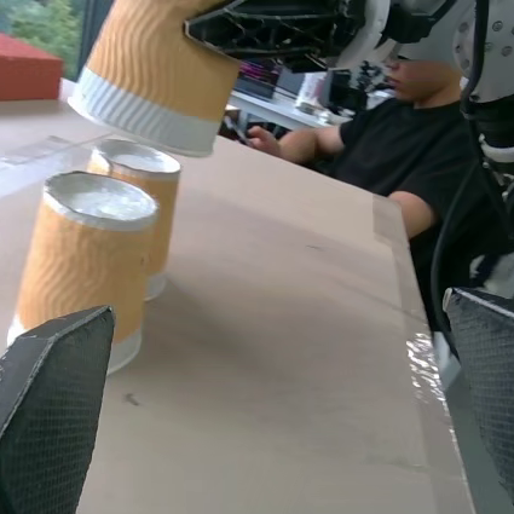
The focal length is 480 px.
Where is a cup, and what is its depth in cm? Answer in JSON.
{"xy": [90, 244], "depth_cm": 20.8}
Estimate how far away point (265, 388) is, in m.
0.263
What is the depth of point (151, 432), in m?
0.212
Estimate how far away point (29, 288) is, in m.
0.219
